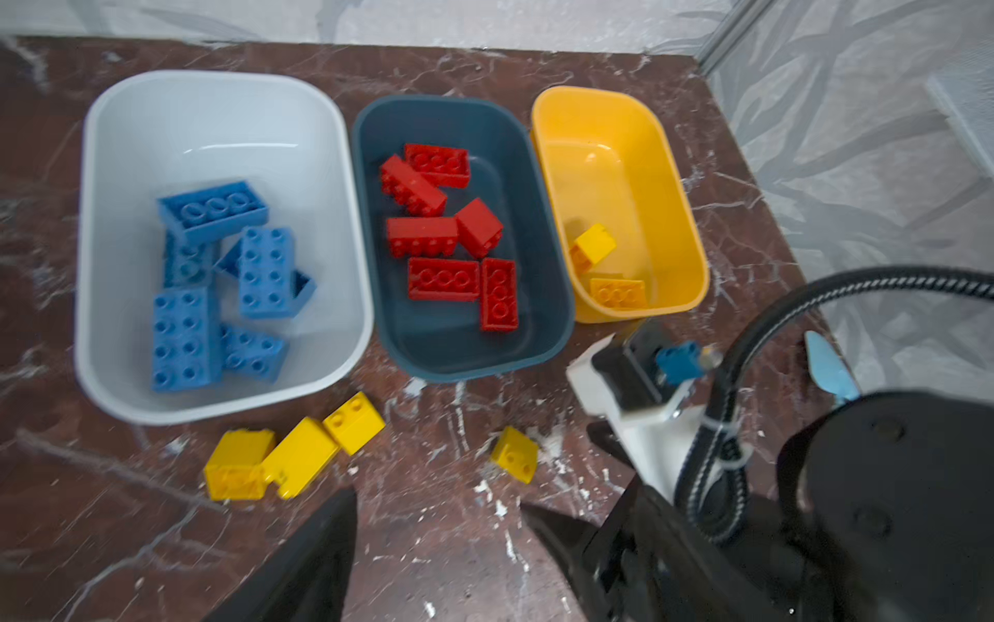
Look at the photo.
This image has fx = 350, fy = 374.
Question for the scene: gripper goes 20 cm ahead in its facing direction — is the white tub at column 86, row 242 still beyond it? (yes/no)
No.
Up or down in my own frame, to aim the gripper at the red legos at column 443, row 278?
Down.
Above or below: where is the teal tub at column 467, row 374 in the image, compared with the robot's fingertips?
Above.
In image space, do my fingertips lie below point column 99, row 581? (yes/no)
No.
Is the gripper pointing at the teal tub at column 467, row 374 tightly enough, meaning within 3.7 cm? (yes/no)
No.
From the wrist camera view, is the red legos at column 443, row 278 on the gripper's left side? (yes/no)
Yes.
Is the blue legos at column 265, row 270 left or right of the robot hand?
Left.
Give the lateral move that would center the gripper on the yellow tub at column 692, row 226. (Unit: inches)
Right by 8.4 in.
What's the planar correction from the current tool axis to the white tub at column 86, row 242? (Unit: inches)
Left by 9.9 in and up by 1.0 in.
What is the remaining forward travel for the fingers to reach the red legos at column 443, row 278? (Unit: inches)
9.4 in.
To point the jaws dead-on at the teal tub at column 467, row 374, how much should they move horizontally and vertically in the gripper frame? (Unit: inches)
Left by 0.8 in and down by 2.7 in.
